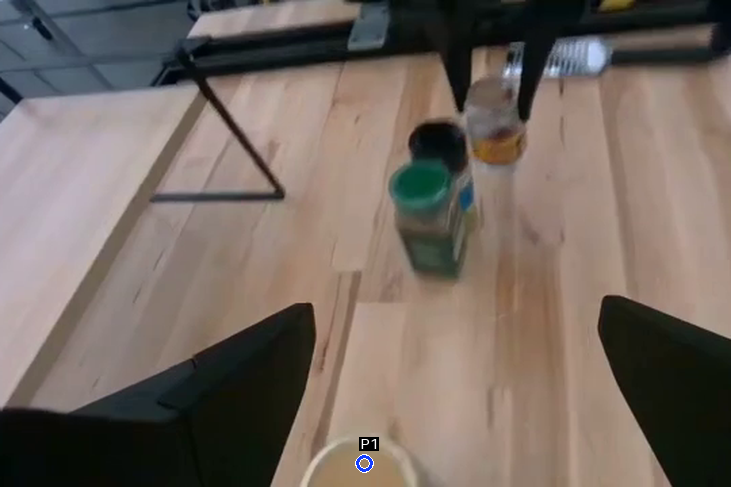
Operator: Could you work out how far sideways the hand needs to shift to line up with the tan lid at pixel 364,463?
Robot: left 3.6 cm
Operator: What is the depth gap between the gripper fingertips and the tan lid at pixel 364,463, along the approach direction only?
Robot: 6.6 cm
